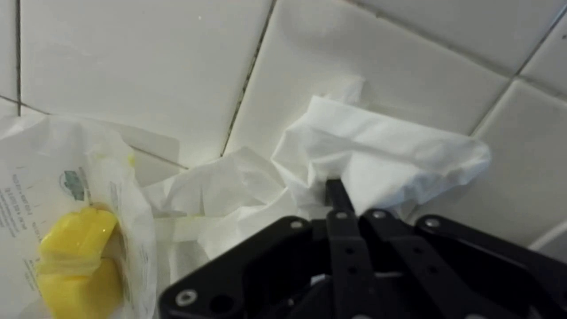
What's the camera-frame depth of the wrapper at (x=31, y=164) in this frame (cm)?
18.4

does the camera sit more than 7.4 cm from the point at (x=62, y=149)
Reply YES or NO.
YES.

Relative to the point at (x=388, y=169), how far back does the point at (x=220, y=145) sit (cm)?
2.4

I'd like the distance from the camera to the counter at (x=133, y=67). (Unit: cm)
15.9

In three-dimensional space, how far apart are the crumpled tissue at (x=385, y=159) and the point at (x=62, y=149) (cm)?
17.5

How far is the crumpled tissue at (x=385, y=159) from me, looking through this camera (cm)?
15.2

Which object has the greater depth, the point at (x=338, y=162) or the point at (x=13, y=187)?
point at (x=13, y=187)

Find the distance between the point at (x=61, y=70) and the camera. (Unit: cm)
16.5

